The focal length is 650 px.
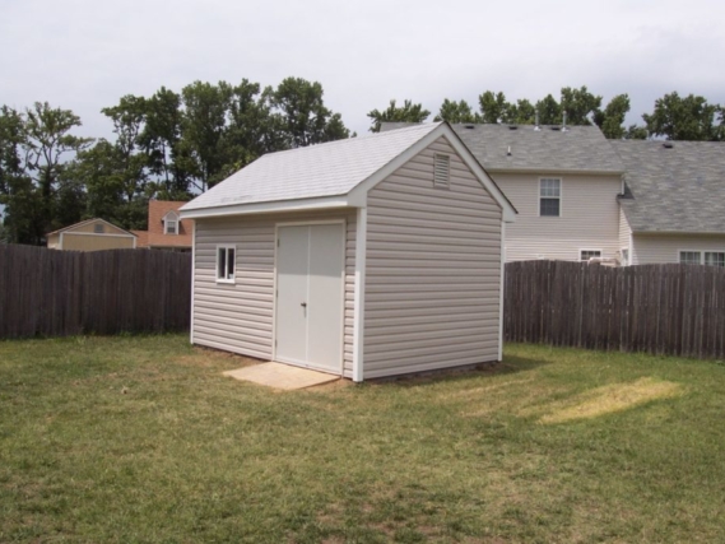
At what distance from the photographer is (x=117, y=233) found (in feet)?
148

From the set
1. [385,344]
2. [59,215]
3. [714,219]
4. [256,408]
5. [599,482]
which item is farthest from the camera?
[59,215]

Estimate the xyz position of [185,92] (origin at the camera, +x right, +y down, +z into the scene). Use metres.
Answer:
(-16.06, -16.30, 59.71)

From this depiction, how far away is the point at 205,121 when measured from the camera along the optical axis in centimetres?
5908

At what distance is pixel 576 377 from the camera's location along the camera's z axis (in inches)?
410

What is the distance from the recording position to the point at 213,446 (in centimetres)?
623

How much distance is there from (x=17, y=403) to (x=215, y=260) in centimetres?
506

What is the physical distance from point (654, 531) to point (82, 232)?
44.6 metres

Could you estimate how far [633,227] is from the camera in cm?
1976

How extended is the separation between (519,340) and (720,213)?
1022 centimetres

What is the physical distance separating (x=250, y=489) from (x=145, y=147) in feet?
196

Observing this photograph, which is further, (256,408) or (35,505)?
(256,408)

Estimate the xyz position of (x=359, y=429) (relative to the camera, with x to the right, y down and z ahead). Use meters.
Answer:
(-0.03, 1.68, 6.97)

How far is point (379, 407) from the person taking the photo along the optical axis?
26.5 feet

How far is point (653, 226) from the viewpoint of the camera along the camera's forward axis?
19808 mm

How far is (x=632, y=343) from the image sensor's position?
1336 cm

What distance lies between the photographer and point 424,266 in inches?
406

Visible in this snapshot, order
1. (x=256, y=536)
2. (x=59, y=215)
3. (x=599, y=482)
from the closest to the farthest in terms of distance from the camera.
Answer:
(x=256, y=536)
(x=599, y=482)
(x=59, y=215)

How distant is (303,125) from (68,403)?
57.0 metres

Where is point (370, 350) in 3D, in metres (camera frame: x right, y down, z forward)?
(0.11, 1.15, 9.52)

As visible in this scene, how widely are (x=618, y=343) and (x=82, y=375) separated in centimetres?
1020

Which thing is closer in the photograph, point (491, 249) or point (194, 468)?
point (194, 468)

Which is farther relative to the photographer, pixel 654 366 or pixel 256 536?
pixel 654 366
